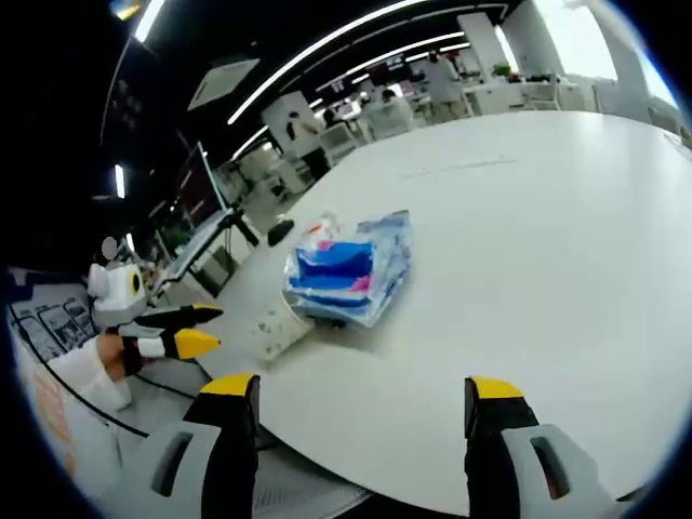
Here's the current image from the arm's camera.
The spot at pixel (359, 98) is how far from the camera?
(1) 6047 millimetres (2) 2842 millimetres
2
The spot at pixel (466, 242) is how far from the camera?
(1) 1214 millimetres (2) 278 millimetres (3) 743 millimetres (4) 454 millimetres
2
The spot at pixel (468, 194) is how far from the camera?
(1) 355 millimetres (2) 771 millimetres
1
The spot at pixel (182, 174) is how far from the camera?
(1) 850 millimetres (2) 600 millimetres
2
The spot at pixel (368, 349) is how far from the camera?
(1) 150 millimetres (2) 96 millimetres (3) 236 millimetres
3
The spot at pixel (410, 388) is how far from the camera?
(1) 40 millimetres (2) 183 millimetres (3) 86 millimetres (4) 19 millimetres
2
